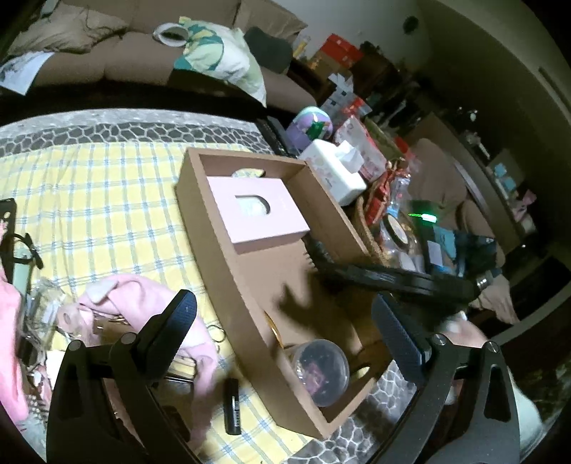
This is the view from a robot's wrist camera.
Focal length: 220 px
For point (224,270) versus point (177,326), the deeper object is point (224,270).
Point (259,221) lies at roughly 0.317 meters from the camera.
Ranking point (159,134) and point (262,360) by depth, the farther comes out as point (159,134).
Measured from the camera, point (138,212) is 0.255 meters away.
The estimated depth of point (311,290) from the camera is 0.355 meters.
